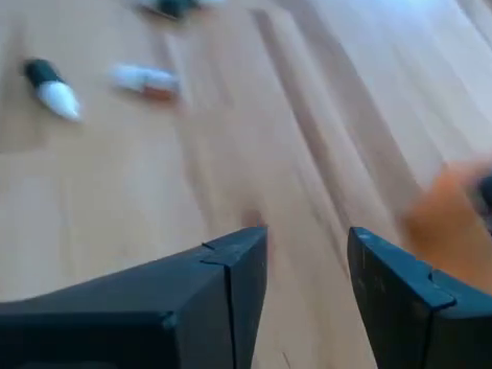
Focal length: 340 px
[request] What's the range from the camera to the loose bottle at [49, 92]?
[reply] Maybe 22.3 centimeters.
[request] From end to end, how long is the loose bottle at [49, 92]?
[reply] It measures roughly 5.1 centimeters.
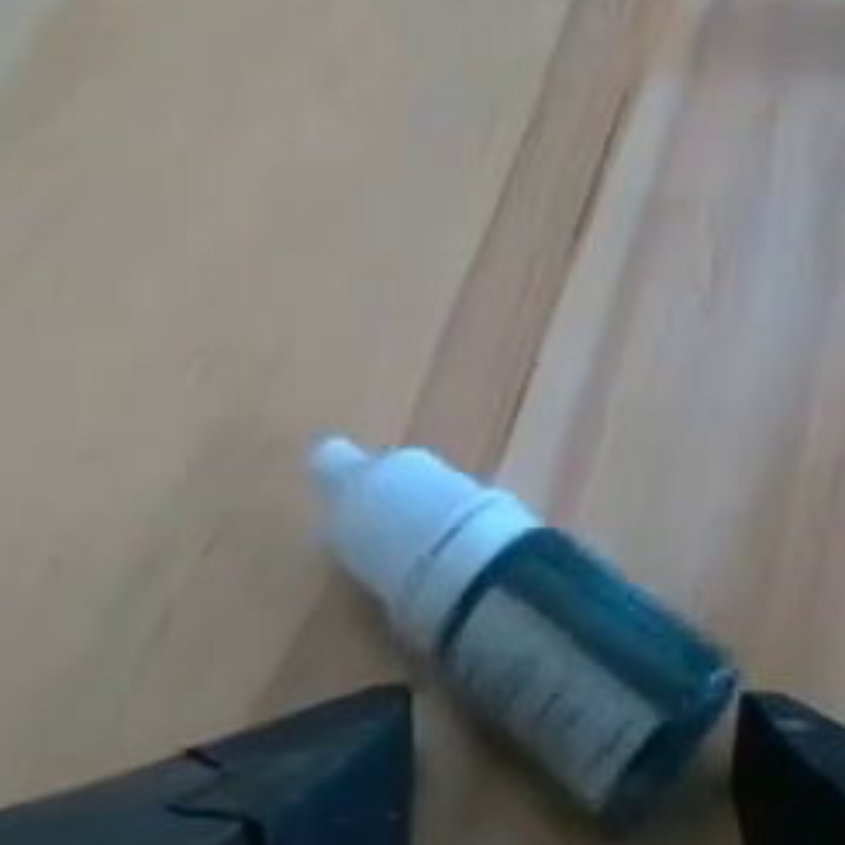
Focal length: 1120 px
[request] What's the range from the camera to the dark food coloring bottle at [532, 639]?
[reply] Maybe 10.0 centimeters.
